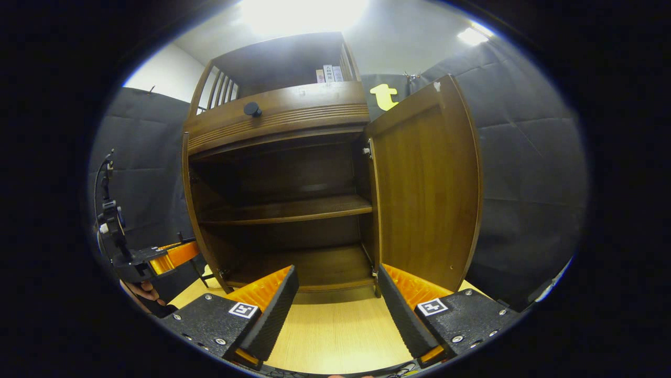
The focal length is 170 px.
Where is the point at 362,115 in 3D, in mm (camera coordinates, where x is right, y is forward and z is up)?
(59, 343, 201)

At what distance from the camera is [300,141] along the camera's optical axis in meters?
0.43

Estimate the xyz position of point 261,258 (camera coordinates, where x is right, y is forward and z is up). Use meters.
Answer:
(-0.333, 0.639, -0.324)

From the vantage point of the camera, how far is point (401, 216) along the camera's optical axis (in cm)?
26.9

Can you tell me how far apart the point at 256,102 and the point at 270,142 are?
133mm

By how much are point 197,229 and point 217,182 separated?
0.22 metres

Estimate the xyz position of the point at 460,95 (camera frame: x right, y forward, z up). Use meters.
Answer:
(0.103, 0.088, 0.092)

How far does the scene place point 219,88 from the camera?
45.9 cm

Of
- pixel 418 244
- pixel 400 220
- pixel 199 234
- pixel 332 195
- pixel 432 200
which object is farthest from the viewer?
pixel 332 195

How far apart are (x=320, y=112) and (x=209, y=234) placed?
1.719 feet

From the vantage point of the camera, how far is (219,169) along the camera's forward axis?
51.8 cm

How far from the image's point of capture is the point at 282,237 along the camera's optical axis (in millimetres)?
742

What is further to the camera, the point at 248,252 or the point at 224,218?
the point at 248,252

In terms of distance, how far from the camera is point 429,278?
0.18 m

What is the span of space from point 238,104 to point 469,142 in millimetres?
475

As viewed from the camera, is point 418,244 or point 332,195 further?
point 332,195

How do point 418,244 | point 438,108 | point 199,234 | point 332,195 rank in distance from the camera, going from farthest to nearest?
point 332,195
point 199,234
point 418,244
point 438,108

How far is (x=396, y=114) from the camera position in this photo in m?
0.21

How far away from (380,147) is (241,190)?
635mm

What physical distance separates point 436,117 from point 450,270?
188mm

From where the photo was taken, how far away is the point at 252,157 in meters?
0.66

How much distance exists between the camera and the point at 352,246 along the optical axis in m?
0.72

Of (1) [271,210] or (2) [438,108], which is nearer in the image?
(2) [438,108]
